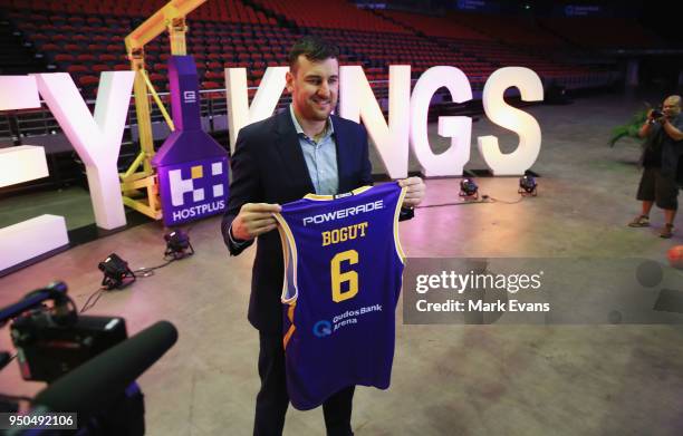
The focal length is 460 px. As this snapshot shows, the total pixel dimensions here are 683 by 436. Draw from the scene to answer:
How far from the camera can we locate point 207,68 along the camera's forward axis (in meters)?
10.7

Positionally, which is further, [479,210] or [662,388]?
[479,210]

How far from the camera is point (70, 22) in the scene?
33.4 ft

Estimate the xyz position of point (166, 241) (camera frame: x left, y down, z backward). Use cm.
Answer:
(181, 24, -473)

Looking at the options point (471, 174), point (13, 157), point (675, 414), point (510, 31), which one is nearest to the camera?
point (675, 414)

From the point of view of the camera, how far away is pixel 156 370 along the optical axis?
2.92 metres

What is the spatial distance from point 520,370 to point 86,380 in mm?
2760

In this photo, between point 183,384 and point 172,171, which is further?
point 172,171

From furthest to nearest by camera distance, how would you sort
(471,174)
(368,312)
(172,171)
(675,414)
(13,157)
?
1. (471,174)
2. (172,171)
3. (13,157)
4. (675,414)
5. (368,312)

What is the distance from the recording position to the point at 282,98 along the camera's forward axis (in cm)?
1129

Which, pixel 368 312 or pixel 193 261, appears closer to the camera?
pixel 368 312

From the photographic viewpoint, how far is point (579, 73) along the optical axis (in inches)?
901

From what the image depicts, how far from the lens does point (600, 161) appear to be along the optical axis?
29.5ft

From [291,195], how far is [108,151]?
14.1 feet

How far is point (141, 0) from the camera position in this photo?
41.4ft

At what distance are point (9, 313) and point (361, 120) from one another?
264 inches

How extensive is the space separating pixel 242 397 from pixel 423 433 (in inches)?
40.9

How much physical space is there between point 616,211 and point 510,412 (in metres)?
4.58

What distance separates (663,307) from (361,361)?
119 inches

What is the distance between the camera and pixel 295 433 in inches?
94.4

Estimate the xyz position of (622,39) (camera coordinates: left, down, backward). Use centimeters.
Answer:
(-1722, -1096, -2806)

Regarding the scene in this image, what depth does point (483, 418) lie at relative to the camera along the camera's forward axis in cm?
249

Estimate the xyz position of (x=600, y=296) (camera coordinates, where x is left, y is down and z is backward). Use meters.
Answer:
(-2.17, 0.65, -3.83)
